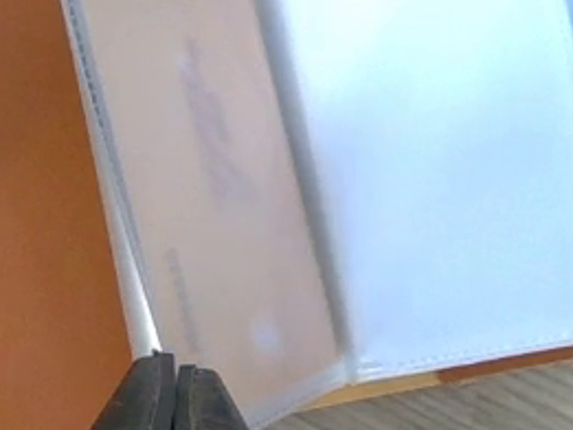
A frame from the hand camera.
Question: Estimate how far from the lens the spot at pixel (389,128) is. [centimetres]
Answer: ~19.4 centimetres

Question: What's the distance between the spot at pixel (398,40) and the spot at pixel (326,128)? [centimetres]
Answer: ~2.2 centimetres

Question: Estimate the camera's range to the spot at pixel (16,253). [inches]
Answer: ~7.2 inches

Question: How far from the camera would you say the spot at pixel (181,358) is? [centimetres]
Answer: ~15.2 centimetres

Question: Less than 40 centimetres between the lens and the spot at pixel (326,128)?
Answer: Yes

